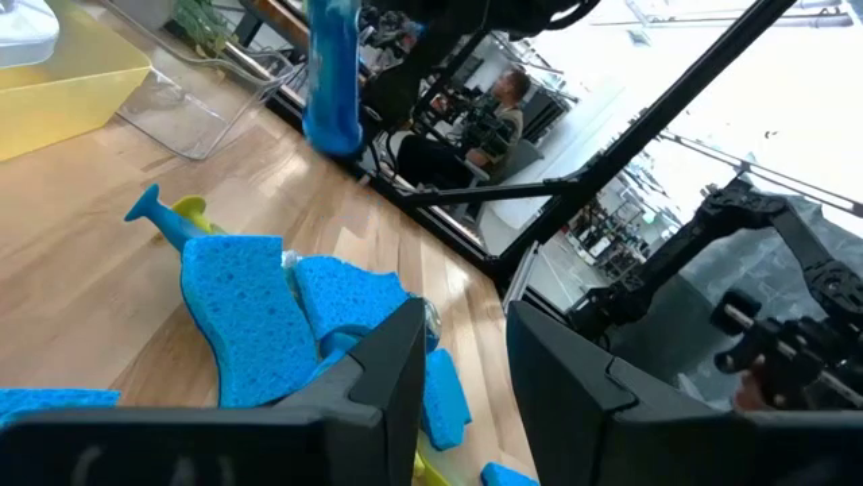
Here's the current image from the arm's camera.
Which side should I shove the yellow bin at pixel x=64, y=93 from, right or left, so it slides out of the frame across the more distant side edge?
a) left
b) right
a
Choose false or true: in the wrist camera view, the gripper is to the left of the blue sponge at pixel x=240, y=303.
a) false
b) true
a
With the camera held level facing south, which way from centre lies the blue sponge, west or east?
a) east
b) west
a
